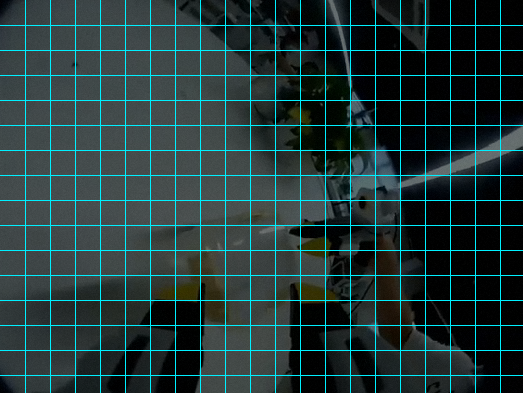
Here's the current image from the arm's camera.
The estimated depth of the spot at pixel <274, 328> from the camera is 31 cm.
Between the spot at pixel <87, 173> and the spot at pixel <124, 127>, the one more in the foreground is the spot at pixel <87, 173>.
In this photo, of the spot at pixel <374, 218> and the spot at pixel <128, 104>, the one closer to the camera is the spot at pixel <128, 104>.
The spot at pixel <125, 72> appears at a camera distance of 19 cm.
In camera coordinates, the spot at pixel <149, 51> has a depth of 24 cm.
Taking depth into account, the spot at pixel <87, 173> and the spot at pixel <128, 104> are 12 cm apart.
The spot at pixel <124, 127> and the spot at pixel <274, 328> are 40 cm apart.
